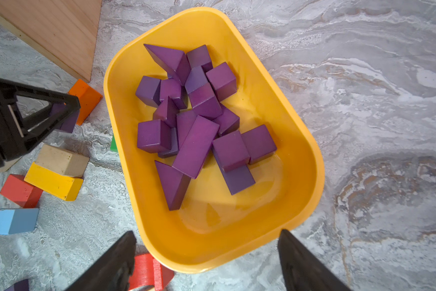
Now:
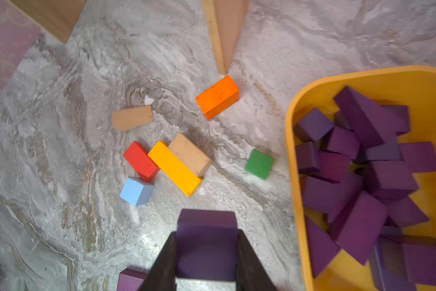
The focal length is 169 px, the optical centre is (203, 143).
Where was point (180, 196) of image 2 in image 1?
[65, 205]
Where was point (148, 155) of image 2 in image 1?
[24, 180]
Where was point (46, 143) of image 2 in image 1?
out of view
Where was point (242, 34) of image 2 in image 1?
[97, 46]
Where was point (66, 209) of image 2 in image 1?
out of view
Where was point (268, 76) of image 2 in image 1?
hidden
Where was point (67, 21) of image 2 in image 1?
out of view
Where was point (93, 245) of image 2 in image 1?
out of view
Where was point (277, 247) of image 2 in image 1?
hidden
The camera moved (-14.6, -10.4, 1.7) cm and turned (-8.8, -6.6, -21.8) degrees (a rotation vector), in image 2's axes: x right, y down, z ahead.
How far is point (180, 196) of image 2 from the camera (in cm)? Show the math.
Same point in image 1: (65, 205)
Lens distortion: small, but non-square pixels can throw off triangulation
Depth by eye ~ 25.5 cm
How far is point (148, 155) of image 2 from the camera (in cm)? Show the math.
Same point in image 1: (24, 180)
Lens distortion: small
Without the rotation = (24, 180) rotated by (8.8, 6.6, 21.8) degrees = (63, 93)
Parallax in x = 63 - 148 = -85 px
Pixels from centre = 63 - 203 = -140 px
Depth = (focal length * move right - pixels from centre * move ahead) / parallax = (169 * (-14.6) - (-140) * 1.7) / (-85) = (-2467.4 - (-238)) / (-85) = -2229.4 / (-85) = 26.2 cm
